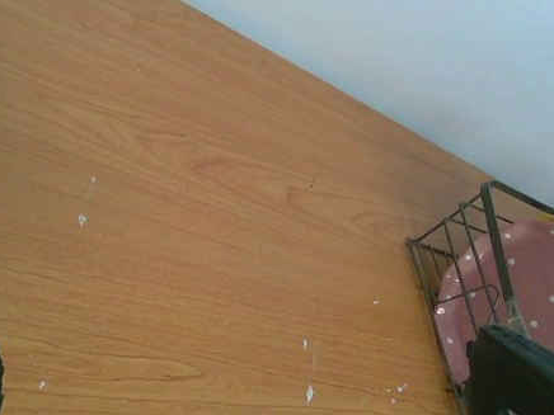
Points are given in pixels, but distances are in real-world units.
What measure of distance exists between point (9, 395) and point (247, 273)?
19.8cm

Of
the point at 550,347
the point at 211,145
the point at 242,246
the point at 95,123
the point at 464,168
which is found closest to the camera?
the point at 95,123

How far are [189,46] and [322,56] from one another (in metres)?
0.189

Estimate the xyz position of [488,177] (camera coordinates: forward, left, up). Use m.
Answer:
(0.858, -0.349, 0.052)

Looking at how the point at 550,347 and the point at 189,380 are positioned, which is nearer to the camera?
the point at 189,380

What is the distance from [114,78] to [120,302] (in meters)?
0.192

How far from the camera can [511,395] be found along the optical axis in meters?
0.086

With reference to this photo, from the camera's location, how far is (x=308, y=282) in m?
0.455

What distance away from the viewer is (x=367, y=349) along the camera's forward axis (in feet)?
1.544

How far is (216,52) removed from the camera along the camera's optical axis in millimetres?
511

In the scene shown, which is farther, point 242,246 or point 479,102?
point 479,102

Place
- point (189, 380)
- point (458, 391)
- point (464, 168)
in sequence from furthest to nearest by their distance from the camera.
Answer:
point (464, 168) > point (458, 391) > point (189, 380)

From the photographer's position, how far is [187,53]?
1.574 feet

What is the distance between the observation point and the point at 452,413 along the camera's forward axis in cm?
51.3

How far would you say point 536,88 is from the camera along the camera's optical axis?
69.1 cm

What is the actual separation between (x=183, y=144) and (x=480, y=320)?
34.3cm

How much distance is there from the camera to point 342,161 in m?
0.581

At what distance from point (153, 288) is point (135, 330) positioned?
0.033 metres

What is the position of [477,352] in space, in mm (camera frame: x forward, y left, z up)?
(97, -36, -26)

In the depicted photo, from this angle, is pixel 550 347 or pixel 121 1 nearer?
pixel 121 1

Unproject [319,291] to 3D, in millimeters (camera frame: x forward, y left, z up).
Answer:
(461, -37, -75)

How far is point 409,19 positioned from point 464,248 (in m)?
0.305

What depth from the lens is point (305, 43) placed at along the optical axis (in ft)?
1.935
